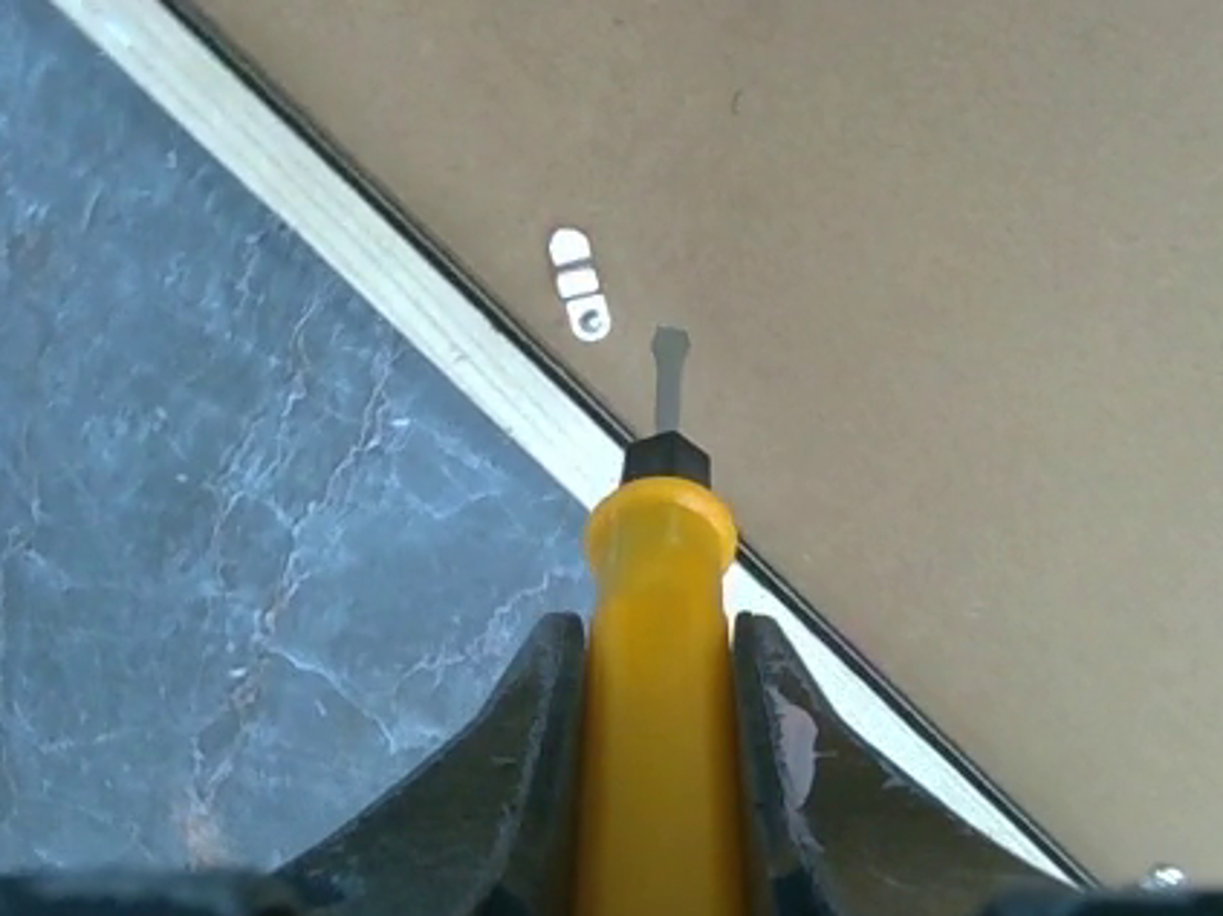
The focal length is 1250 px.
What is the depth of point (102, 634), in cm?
30.4
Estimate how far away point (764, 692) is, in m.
0.113
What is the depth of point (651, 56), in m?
0.240
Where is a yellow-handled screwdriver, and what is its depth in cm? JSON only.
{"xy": [663, 784], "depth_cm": 10.7}
